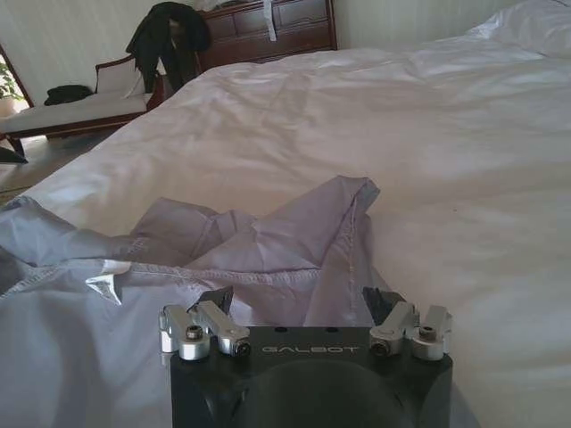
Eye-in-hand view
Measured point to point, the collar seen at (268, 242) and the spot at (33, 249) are twenty-four centimetres apart.
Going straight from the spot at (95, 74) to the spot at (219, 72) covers two hundred eighty-six centimetres.
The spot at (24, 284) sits thirty centimetres from the camera.
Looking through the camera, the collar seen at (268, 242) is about twenty-eight centimetres away.
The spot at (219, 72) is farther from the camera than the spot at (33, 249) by one hundred five centimetres.
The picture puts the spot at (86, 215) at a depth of forty-nine centimetres.
